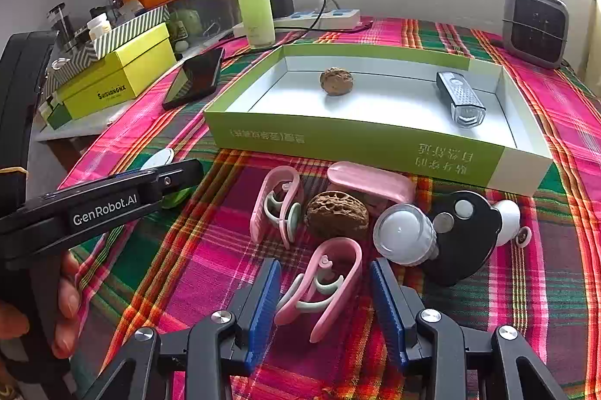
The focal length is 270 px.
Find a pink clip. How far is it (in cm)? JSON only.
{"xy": [297, 302], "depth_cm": 10.7}
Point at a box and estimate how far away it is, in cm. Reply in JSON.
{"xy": [369, 135], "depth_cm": 15.1}
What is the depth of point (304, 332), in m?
0.11
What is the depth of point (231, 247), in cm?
14.6
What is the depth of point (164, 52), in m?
0.39
